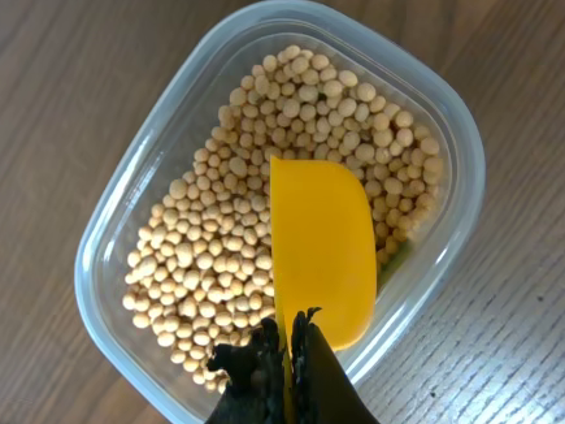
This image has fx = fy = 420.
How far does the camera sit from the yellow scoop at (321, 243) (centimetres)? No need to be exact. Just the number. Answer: 12
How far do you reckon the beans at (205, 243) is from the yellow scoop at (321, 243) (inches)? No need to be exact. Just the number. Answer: 3
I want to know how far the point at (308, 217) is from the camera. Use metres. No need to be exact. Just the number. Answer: 0.13
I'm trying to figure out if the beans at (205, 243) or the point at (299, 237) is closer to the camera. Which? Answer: point at (299, 237)
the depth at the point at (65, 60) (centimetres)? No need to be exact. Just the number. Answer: 26
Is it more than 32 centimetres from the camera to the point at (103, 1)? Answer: Nope.
